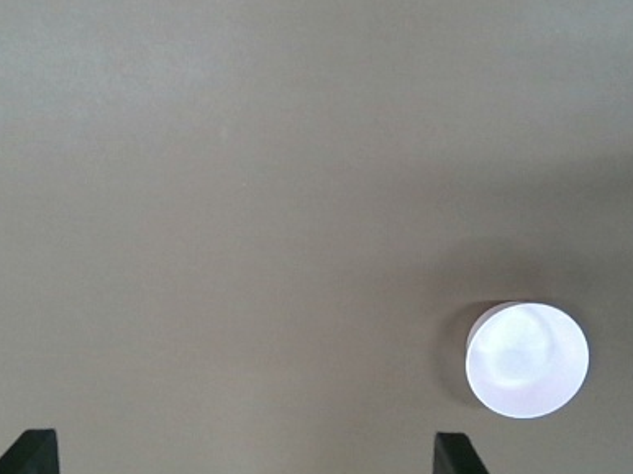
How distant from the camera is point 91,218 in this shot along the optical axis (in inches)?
25.07

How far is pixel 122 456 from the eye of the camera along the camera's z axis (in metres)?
0.689

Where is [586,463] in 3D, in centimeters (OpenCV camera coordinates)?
(29.0, 24.4, 69.7)

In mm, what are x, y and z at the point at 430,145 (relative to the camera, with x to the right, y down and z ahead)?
(111, -90, 627)

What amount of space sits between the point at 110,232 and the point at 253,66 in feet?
0.724

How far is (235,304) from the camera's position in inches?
25.85

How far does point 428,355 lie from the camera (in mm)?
671

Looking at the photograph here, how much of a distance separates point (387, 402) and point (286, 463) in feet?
0.427

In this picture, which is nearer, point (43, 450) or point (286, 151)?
point (43, 450)

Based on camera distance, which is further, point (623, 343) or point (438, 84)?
point (623, 343)

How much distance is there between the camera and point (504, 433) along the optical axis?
689 mm

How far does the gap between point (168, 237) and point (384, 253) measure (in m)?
0.220

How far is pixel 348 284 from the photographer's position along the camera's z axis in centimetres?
65.4

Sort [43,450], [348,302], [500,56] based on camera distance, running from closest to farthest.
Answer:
[43,450] → [500,56] → [348,302]

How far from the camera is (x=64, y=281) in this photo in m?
0.649

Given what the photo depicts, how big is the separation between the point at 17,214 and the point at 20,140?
7.6cm

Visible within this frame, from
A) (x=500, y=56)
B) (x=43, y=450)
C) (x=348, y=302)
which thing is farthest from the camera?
(x=348, y=302)

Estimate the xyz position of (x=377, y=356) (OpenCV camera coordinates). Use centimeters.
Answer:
(6.4, 12.5, 67.0)

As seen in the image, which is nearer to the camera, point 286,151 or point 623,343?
point 286,151

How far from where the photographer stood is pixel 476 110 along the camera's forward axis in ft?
2.039

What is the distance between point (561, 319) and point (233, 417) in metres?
0.352

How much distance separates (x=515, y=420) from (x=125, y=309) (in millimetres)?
430

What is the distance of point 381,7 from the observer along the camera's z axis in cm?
60.1
